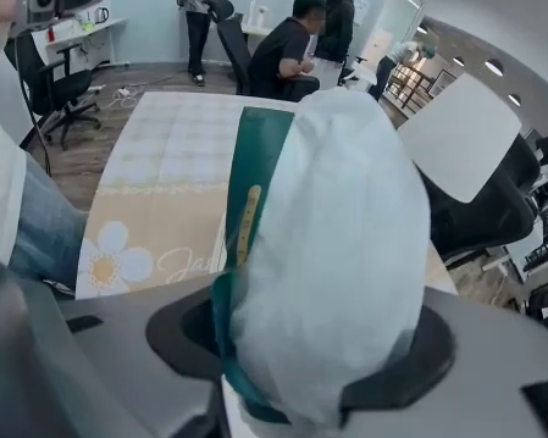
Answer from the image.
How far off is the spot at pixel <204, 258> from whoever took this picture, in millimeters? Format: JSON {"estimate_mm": 317}
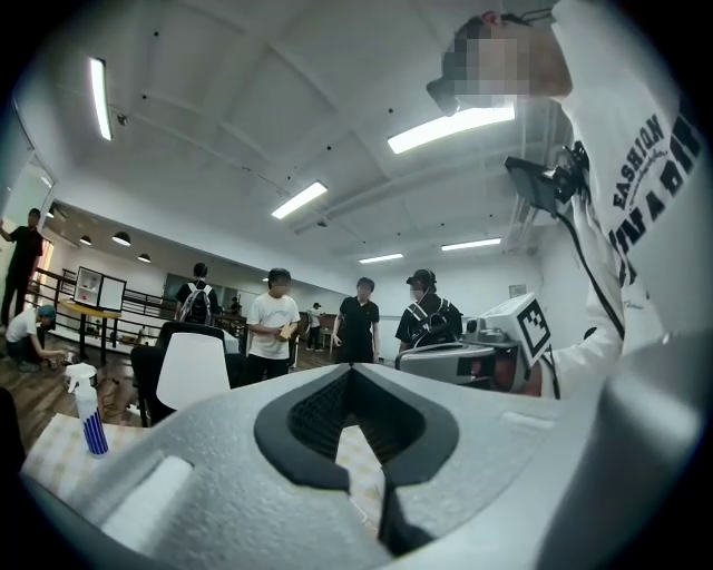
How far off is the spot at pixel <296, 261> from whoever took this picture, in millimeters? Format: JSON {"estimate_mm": 4240}
